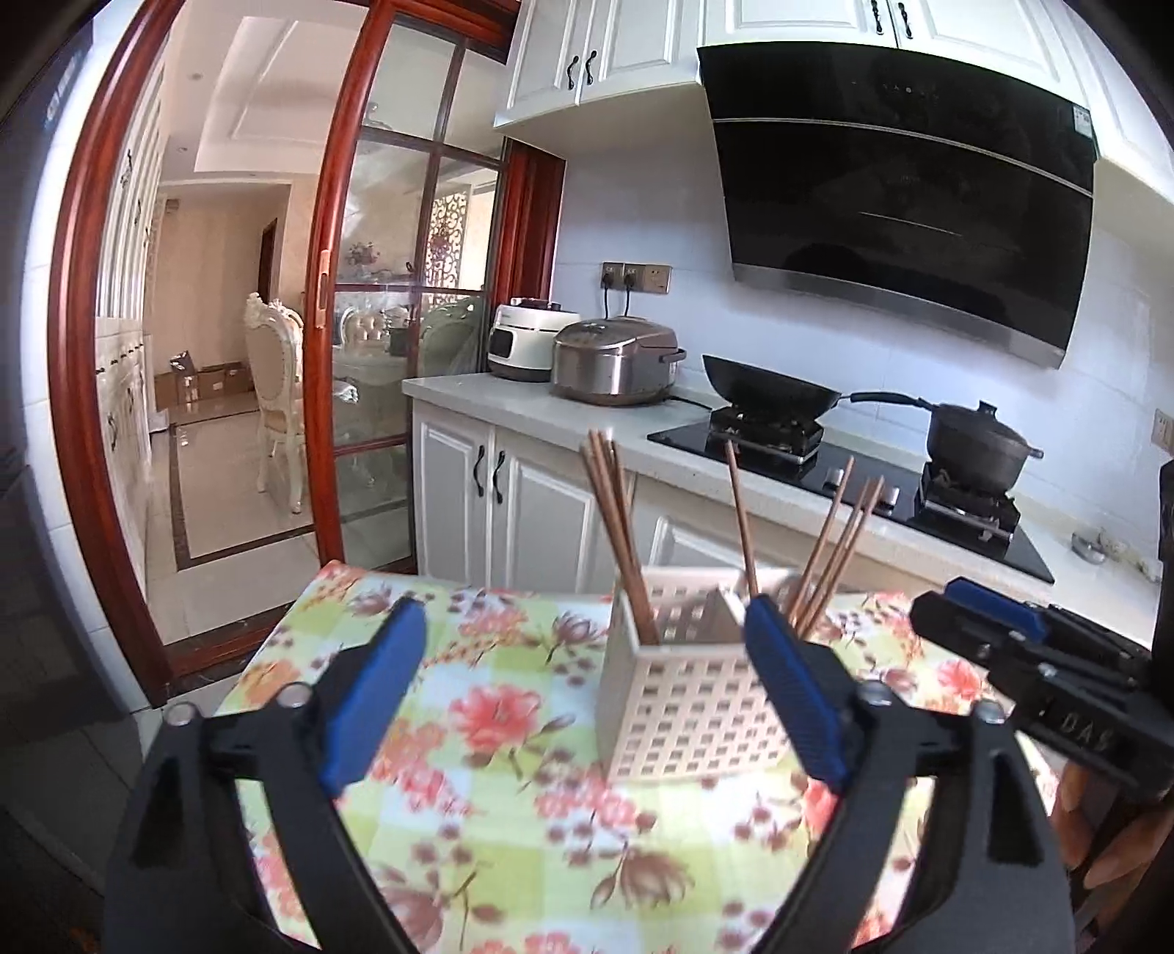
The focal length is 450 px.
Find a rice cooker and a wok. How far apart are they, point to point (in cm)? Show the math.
Rice cooker: at (613, 360), depth ≈ 104.7 cm
Wok: at (771, 393), depth ≈ 78.9 cm
Offset across the image ≈ 30.7 cm
Depth offset = 104.7 - 78.9 = 25.8 cm
Distance = √(offset across the image² + depth offset²) = √(30.7² + 25.8²) = 40.1 cm
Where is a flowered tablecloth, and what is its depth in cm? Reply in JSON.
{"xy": [514, 823], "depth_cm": 23.9}
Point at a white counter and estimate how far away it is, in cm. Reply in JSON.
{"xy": [529, 408], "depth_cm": 98.4}
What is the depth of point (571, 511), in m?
0.93
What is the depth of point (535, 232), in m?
1.47
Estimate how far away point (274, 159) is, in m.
2.72
